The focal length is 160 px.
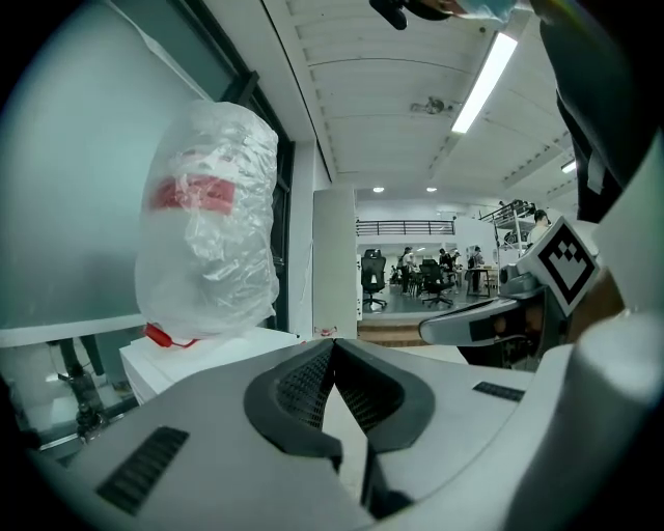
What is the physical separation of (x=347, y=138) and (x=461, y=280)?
4.903 metres

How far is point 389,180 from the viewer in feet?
9.642

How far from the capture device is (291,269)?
160.4 centimetres

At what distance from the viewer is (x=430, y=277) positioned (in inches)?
138.75

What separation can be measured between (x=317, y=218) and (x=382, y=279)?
2.262m

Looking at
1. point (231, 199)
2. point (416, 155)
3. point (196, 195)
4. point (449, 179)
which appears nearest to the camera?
point (196, 195)

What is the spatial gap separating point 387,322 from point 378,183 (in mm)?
2713

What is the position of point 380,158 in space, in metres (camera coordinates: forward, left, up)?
(2.480, -0.883, 1.947)

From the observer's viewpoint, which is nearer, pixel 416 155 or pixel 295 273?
pixel 295 273

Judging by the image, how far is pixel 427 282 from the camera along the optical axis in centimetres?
346.5

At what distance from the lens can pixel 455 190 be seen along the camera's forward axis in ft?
9.975

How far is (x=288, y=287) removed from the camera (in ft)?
5.228

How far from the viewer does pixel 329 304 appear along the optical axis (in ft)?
4.957

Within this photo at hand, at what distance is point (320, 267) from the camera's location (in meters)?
1.557

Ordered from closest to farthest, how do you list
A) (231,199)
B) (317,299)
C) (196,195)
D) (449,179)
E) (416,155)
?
(196,195) < (231,199) < (317,299) < (416,155) < (449,179)

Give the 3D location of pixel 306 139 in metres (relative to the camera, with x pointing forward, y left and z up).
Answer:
(1.727, 0.334, 1.646)

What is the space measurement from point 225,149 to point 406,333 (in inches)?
106.17

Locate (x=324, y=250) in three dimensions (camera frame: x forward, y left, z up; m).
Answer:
(1.558, 0.078, 0.138)

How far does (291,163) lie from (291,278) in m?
1.393

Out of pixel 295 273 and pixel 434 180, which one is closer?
pixel 295 273

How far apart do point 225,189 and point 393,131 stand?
2.692 metres

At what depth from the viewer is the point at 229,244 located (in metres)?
0.207

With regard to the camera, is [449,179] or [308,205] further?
[449,179]
